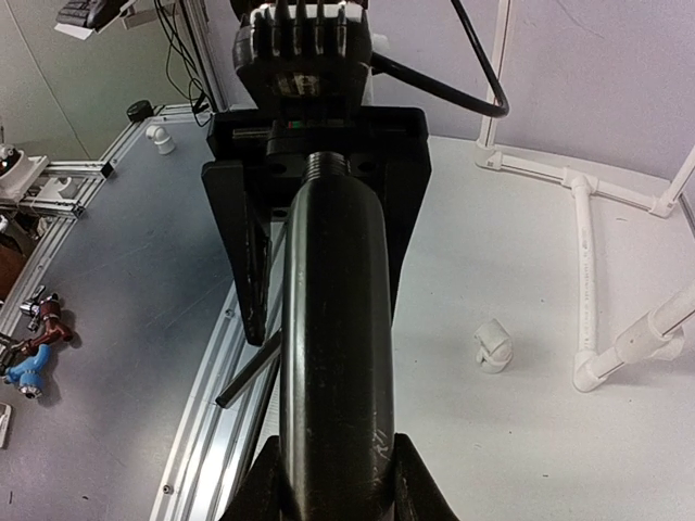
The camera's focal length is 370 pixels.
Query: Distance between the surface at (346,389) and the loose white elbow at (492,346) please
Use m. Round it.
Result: Best guess: 0.35 metres.
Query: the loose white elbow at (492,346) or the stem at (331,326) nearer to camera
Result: Looks like the stem.
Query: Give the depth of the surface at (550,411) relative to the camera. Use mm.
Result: Depth: 374 millimetres.
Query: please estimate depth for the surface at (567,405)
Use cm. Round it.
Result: Approximately 37 centimetres.
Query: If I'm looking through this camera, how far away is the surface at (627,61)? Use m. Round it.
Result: I'd estimate 0.45 metres.
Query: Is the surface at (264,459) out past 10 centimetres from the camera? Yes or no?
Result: no
